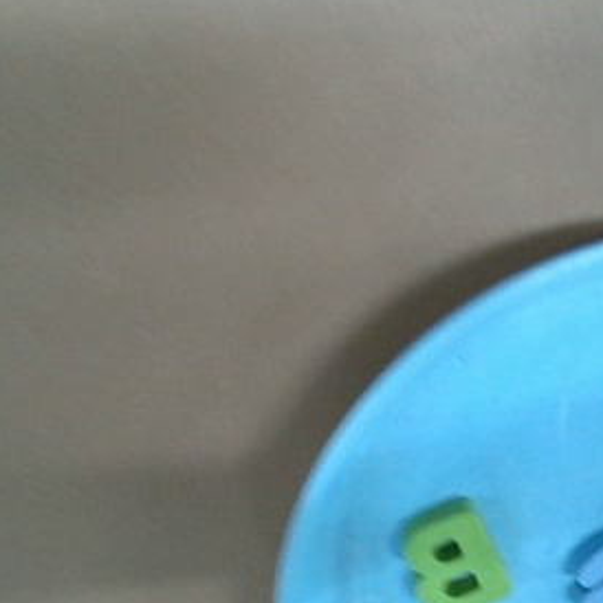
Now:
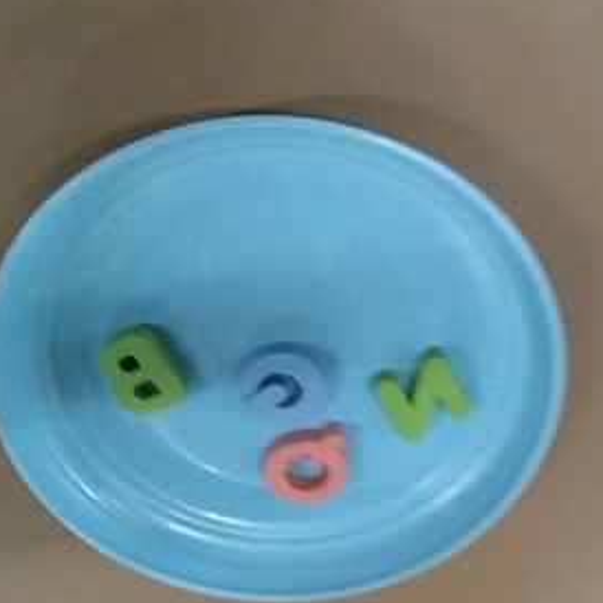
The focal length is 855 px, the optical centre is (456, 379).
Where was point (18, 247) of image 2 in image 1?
[376, 396]
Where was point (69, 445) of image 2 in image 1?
out of view
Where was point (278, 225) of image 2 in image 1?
out of view
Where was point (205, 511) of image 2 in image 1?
out of view
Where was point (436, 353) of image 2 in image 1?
out of view
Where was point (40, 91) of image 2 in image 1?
[396, 188]
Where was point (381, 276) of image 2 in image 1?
out of view
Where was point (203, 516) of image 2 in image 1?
out of view
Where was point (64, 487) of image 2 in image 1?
out of view
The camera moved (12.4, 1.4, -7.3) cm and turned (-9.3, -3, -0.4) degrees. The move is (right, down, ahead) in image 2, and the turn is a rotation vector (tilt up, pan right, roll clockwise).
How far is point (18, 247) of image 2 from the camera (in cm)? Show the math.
Match in image 1: (376, 396)
Lens distortion: small
With the camera's turn undone = (376, 396) rotated by (9.3, 3, 0.4) degrees = (421, 256)
Shift in x = 421 − 18 = 403 px
Pixels from centre = 421 − 456 = -35 px
Depth = (focal length × move right − pixels from centre × move ahead) ÷ shift = (855 × 12.4 − (-35) × (-7.3)) ÷ 403 = (10602 − 255.5) ÷ 403 = 10346.5 ÷ 403 = 25.7 cm
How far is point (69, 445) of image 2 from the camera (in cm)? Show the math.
Match in image 1: out of view, so can't triangulate
Estimated depth ≈ 31.0 cm
